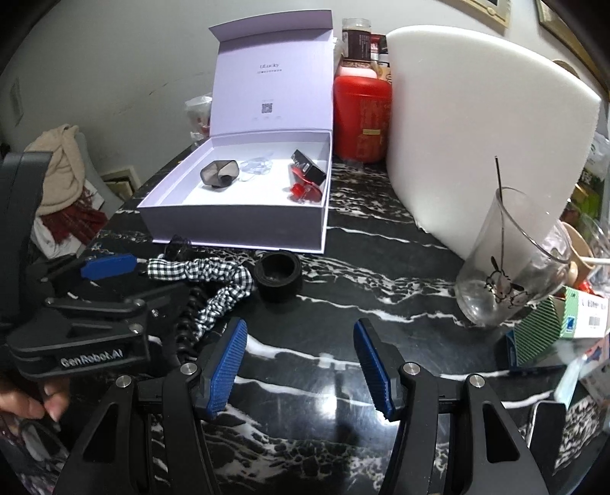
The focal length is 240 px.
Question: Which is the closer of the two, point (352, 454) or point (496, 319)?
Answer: The nearer to the camera, of point (352, 454) and point (496, 319), is point (352, 454).

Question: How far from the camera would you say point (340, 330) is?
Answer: The camera depth at point (340, 330) is 18.7cm.

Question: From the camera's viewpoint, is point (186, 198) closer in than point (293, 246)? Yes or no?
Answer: No.

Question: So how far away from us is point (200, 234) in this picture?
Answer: Seen from the camera, point (200, 234) lies at a depth of 25.1cm.

